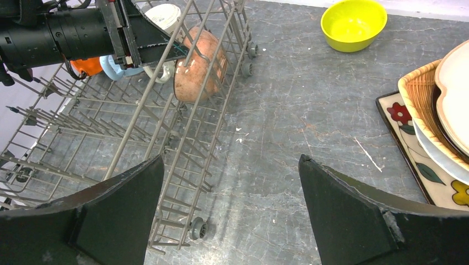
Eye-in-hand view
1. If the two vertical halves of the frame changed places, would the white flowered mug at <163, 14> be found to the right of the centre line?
yes
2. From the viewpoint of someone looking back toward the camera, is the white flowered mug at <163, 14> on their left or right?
right
